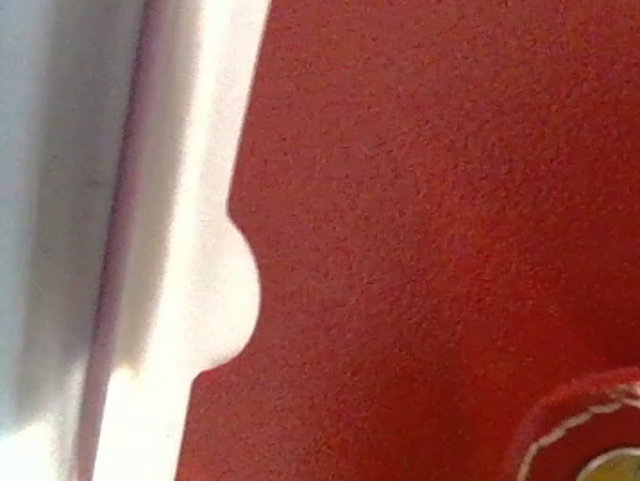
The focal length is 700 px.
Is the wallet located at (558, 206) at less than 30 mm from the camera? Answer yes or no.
no

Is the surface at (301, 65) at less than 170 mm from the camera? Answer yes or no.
yes

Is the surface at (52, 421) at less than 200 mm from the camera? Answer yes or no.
yes

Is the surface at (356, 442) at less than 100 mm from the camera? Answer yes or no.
yes

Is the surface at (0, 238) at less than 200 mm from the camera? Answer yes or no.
yes

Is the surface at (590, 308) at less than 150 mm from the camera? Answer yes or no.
yes

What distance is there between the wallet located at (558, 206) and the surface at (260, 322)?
38 mm

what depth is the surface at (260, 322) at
87 mm

